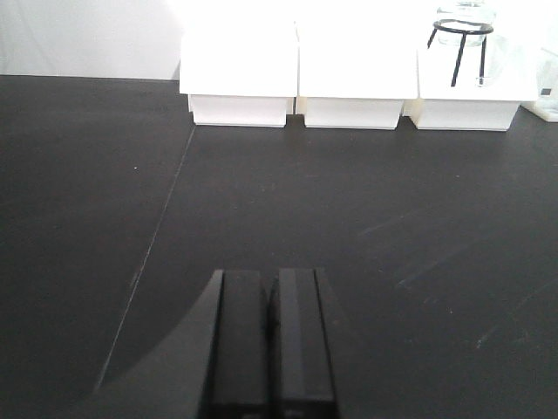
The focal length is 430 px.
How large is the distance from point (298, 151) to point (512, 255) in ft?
0.87

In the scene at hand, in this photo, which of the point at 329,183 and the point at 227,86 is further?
the point at 227,86

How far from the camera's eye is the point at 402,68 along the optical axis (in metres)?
0.58

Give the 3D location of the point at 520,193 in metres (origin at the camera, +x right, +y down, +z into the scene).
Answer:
(0.272, 0.004, 0.466)

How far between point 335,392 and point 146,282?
0.950 ft

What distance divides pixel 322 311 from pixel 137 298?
0.26m

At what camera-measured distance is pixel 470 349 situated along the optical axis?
0.29m

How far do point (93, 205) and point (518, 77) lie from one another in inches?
22.35

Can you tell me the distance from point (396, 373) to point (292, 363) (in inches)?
8.76

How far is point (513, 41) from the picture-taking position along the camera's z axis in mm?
610

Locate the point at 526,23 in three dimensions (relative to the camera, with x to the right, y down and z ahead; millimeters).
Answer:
(434, -280, 725)

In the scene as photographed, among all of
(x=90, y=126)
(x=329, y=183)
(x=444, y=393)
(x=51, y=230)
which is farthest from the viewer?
(x=90, y=126)

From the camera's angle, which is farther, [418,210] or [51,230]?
[418,210]

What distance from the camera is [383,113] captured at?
1.969ft

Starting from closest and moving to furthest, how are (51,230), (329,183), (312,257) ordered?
(312,257) → (51,230) → (329,183)

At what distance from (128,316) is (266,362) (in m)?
0.25

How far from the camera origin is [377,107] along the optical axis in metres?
0.59

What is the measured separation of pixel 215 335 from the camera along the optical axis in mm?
84

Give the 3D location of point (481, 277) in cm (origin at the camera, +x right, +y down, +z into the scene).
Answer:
(17.4, 7.1, 35.2)

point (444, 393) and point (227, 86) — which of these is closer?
point (444, 393)

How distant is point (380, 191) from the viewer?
0.47m

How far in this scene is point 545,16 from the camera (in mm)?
719

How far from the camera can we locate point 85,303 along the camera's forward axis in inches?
12.44
